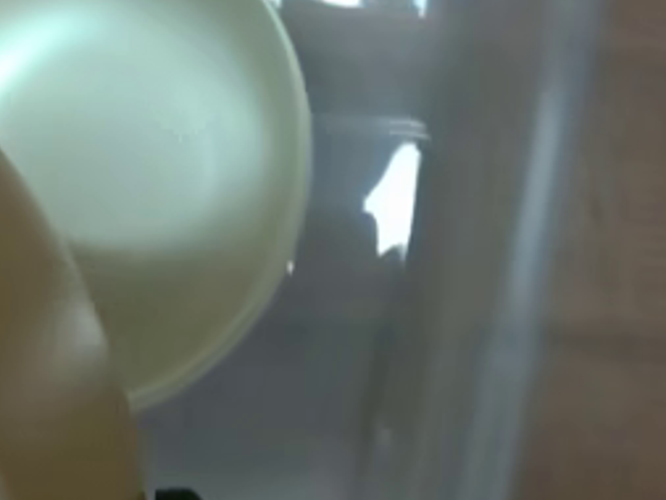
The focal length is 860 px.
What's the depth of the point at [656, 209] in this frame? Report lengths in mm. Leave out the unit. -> 340
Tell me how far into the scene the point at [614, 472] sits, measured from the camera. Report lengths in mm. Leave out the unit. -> 342
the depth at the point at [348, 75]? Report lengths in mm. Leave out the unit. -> 336
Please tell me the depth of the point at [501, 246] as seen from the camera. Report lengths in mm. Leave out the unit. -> 340
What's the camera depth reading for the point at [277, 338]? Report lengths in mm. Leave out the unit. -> 340
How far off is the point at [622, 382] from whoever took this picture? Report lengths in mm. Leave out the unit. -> 341
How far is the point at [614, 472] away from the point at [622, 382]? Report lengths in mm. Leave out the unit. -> 33
